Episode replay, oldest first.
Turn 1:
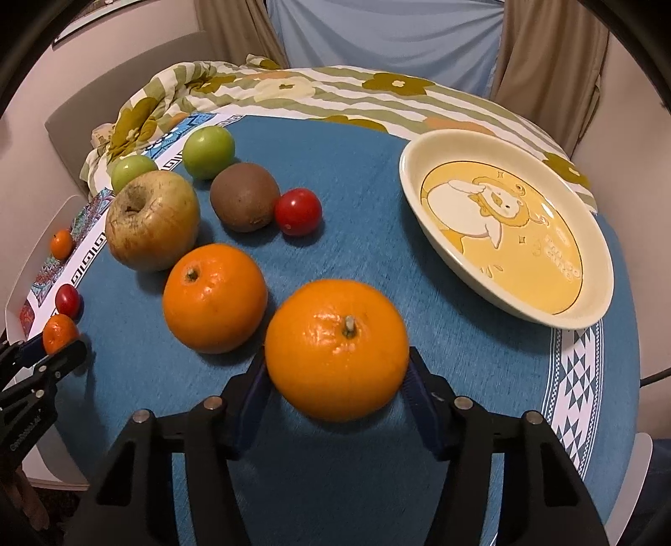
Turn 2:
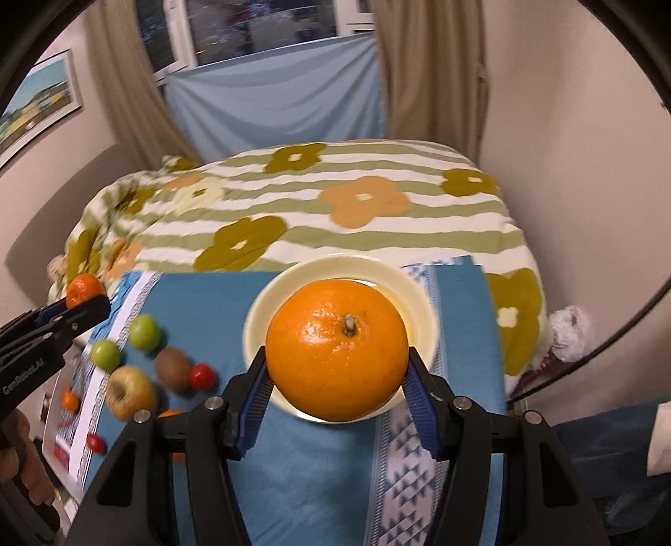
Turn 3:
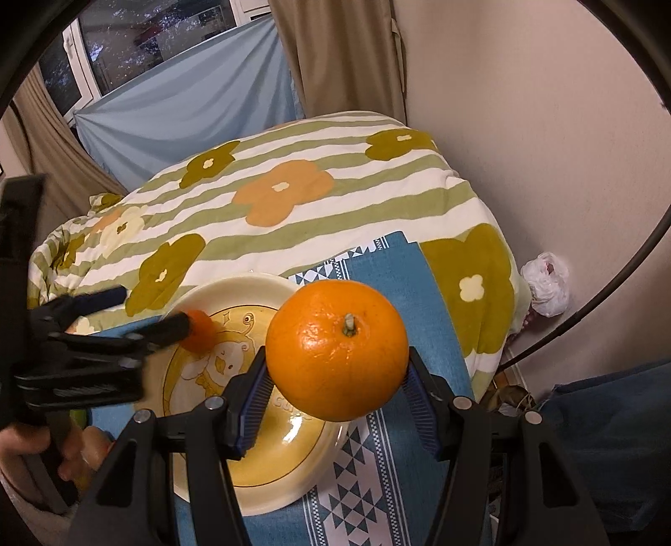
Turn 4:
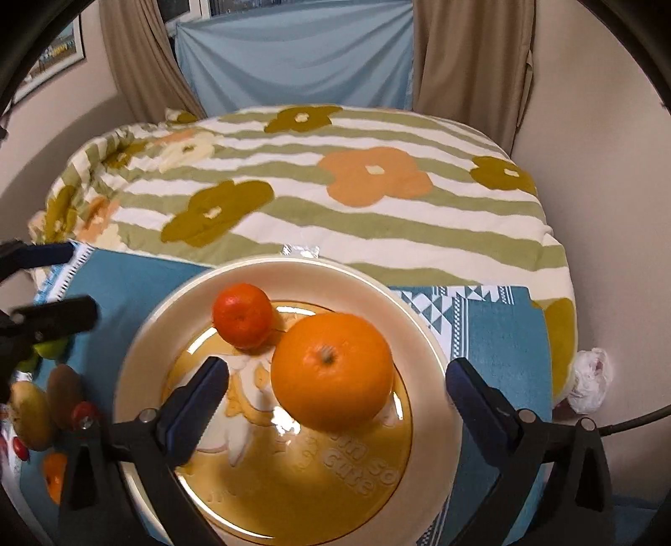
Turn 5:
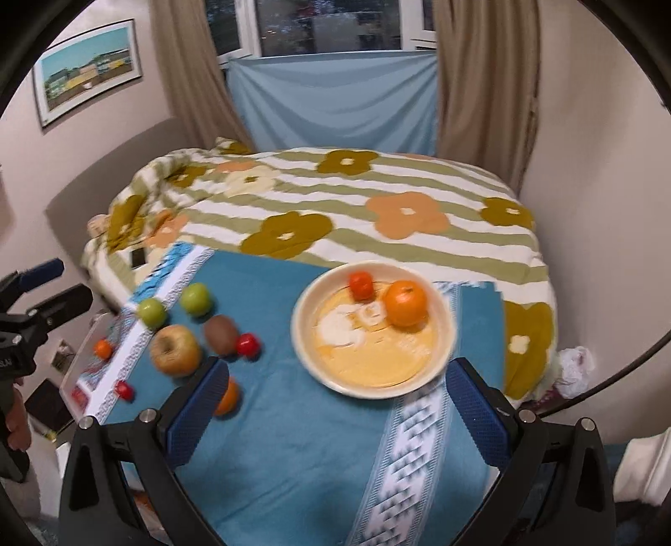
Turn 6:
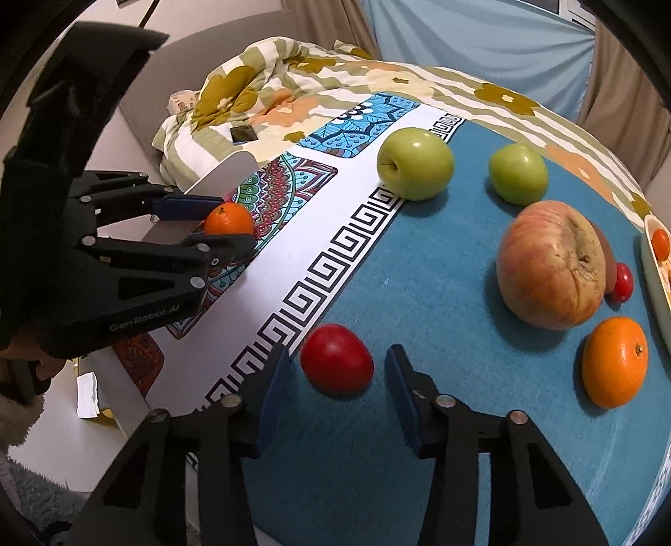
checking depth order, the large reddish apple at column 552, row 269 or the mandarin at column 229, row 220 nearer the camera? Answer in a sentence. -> The closer one is the large reddish apple.
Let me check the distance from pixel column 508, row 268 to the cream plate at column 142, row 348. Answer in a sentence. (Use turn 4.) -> They're about 53.0 cm apart.
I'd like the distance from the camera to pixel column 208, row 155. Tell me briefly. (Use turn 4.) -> Somewhere near 72.0 cm.
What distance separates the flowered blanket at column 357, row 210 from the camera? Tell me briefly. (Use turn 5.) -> About 83.0 cm.
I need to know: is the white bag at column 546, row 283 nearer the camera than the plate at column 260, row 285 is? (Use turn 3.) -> no
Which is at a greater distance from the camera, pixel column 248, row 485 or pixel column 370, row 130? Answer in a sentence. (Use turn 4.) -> Pixel column 370, row 130 is deeper.
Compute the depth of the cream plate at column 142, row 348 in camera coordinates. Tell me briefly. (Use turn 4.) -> About 13.0 cm.
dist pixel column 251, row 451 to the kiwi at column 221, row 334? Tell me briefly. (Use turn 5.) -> ~15.3 cm
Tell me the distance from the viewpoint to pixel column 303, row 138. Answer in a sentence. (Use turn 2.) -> I'd say 133.3 cm.
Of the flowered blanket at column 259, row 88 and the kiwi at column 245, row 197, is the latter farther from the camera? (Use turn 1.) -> no
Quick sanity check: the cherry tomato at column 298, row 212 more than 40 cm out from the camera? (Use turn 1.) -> no
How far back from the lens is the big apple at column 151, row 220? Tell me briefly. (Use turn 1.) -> Close to 11.8 cm.
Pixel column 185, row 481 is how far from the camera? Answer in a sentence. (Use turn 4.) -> I'd say 10.5 cm.
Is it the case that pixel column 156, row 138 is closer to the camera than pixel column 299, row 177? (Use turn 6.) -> no
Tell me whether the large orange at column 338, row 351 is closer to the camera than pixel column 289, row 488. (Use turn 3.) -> yes
